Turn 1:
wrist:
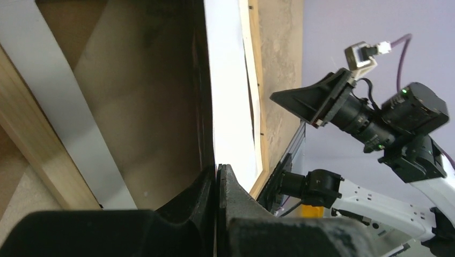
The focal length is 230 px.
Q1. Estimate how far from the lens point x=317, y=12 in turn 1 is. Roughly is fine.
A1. 0.64 metres

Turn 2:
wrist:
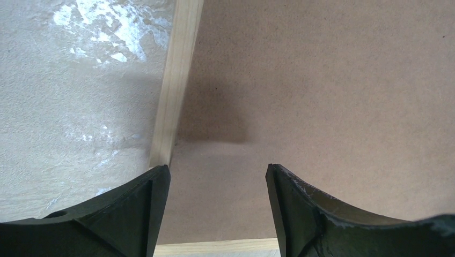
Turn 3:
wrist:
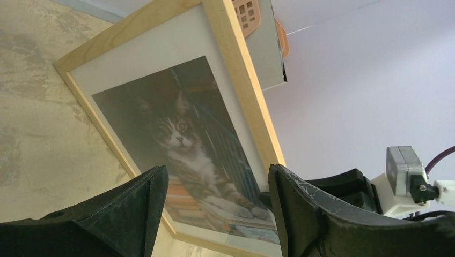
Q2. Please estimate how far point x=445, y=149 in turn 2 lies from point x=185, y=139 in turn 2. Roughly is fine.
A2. 0.30 metres

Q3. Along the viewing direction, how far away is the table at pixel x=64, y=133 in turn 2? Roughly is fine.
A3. 0.15 metres

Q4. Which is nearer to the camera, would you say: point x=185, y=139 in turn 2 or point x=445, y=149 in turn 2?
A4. point x=185, y=139 in turn 2

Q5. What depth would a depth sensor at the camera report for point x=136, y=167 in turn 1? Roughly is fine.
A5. 0.21 metres

